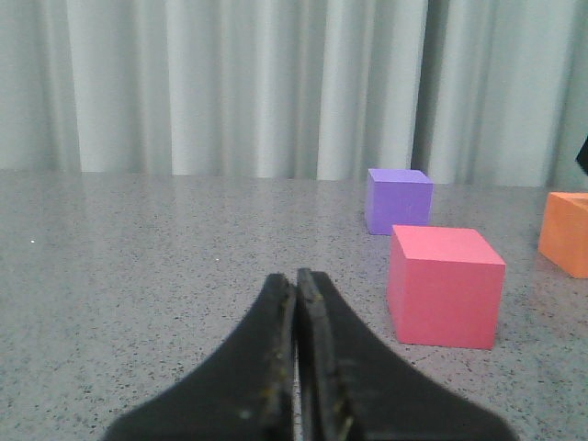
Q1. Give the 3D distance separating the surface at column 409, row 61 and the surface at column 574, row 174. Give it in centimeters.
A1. 33.7 cm or so.

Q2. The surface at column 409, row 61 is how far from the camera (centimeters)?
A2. Around 66.5 cm.

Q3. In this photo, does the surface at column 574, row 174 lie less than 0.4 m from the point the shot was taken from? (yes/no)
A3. No.

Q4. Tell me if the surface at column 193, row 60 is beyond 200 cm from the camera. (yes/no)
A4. No.

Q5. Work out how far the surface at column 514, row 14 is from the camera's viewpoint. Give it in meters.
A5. 0.663 m or so.

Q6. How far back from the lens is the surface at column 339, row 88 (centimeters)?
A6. The surface at column 339, row 88 sits about 67.3 cm away.

